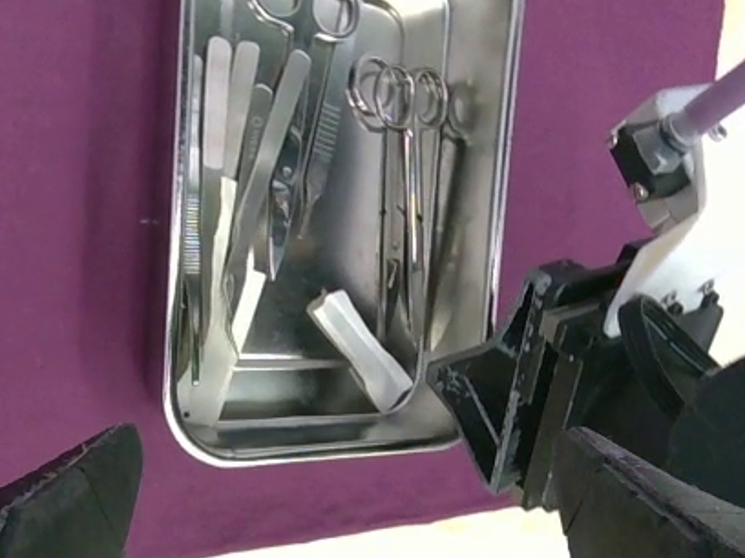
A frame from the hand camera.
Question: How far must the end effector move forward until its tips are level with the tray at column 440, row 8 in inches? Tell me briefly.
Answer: Estimated 10.9 in.

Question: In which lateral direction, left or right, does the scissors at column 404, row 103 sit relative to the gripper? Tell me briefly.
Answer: Should be right.

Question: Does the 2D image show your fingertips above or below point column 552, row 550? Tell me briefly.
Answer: In the 2D image, the fingertips are above point column 552, row 550.

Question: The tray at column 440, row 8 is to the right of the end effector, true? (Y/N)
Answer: Y

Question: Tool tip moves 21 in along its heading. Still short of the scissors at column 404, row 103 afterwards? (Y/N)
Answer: N

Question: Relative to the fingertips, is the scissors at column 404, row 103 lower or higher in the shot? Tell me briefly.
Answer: The scissors at column 404, row 103 is higher in the shot.

